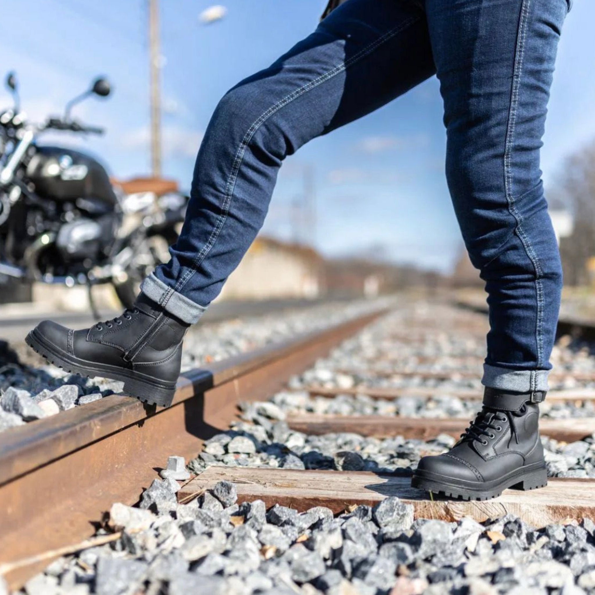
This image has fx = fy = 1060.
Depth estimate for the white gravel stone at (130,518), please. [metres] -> 1.66 metres
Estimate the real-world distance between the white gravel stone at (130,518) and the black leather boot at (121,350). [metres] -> 0.39 metres
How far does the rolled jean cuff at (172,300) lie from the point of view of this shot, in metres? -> 1.92 metres
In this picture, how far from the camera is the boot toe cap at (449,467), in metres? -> 1.82 metres
